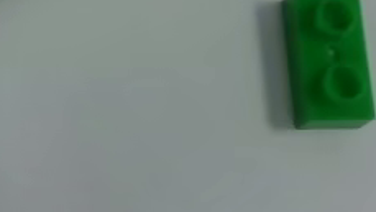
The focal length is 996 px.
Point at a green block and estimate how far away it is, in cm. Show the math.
Location: (324, 56)
Edge pixels: (286, 63), (367, 53)
Apparent size = sqrt((367 - 286)^2 + (63 - 53)^2) = 82 px
Real size: about 1.8 cm
Distance from the camera = focal length * real size / apparent size = 996 * 1.8 / 82 = 21.9 cm
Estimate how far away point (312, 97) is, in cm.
23.1
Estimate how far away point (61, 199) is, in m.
0.228
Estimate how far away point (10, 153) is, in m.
0.229
